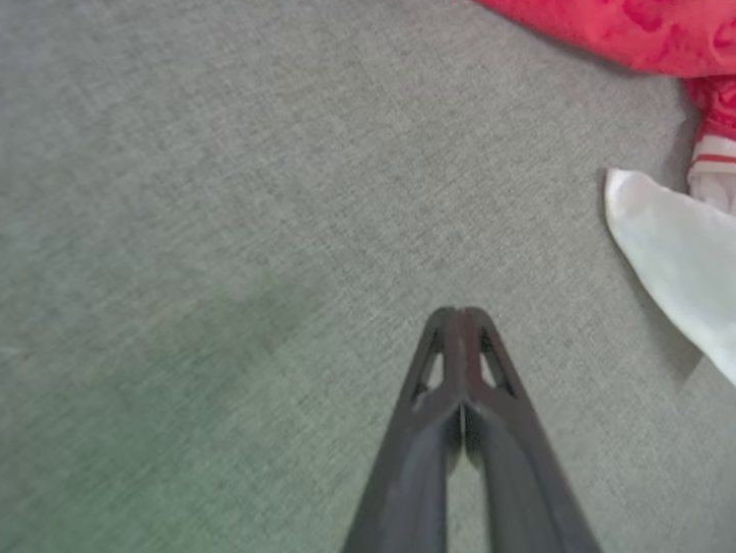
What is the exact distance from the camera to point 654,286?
0.604 ft

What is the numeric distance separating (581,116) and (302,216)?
0.116 metres

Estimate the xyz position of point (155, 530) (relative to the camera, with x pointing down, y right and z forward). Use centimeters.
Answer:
(6.0, -4.9, 13.2)

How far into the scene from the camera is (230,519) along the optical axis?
0.136 m

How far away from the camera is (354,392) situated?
14.8cm

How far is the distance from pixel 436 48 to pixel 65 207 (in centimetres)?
11.7

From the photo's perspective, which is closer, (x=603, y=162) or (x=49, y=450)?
(x=49, y=450)

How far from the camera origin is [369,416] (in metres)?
0.149

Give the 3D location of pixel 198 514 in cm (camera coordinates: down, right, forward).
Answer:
(5.8, -4.1, 13.5)

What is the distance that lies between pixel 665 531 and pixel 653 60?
190 millimetres

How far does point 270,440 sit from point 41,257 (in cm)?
7.0

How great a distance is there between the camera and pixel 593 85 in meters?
0.186

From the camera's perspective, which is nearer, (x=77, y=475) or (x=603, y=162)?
(x=77, y=475)

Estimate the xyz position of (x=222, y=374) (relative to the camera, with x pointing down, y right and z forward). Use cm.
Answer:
(2.5, -3.6, 13.8)

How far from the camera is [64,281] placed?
5.18 inches

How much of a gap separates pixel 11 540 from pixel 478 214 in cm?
14.3

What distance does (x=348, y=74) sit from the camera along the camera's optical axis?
15.7 centimetres

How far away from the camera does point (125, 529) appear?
0.130m

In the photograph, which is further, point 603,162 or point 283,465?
point 603,162

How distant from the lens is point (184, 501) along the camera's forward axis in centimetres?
13.4

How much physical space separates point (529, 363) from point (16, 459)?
13.8 centimetres
